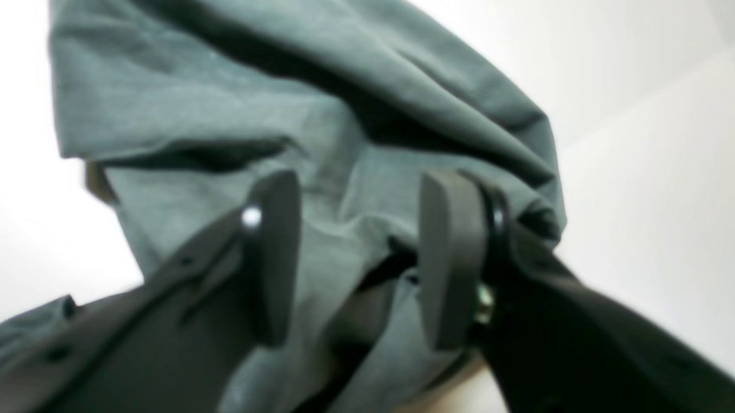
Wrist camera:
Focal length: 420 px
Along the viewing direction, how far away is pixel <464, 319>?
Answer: Estimated at 9.0cm.
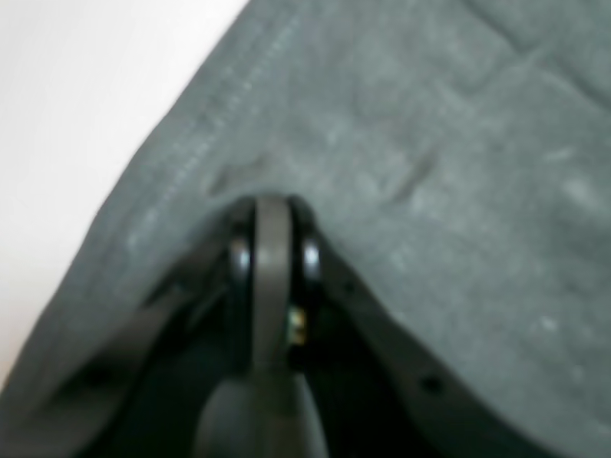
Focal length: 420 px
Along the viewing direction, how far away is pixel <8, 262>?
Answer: Estimated at 11.6cm.
